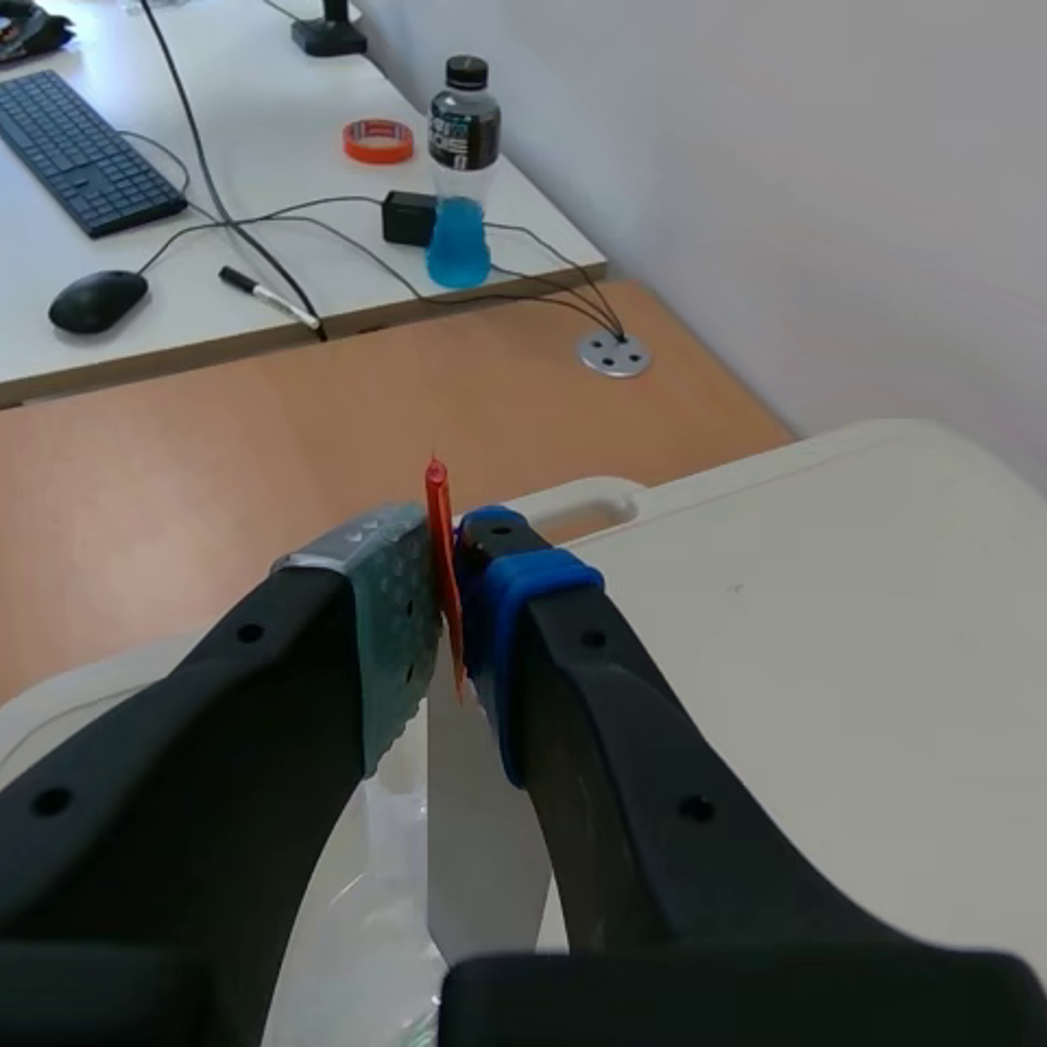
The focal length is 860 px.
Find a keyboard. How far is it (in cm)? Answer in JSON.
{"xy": [62, 142], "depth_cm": 102.3}
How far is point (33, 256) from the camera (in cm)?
88.3
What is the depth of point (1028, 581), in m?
0.429
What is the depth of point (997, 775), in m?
0.355
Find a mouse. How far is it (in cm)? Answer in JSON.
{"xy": [99, 302], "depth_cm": 80.8}
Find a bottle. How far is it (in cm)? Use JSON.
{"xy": [456, 208], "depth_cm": 88.3}
